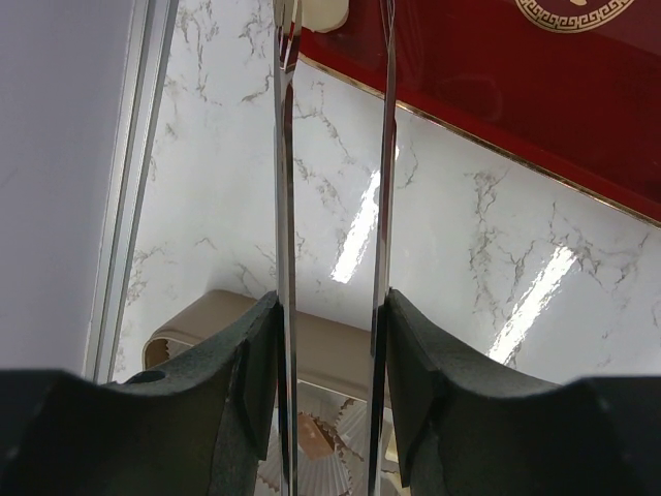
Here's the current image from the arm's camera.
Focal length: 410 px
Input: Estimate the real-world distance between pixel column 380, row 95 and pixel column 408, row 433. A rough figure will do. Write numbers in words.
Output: Fifteen centimetres.
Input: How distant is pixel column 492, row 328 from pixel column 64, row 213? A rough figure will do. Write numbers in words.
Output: Thirty-one centimetres.
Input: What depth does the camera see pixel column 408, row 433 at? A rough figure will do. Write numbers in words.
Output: Ten centimetres.
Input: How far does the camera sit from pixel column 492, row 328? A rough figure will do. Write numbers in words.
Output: Twenty-three centimetres.
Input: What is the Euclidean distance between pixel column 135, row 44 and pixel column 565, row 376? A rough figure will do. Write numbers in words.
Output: Thirty-two centimetres.
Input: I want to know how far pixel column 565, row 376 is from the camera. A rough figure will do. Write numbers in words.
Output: Twenty-three centimetres.
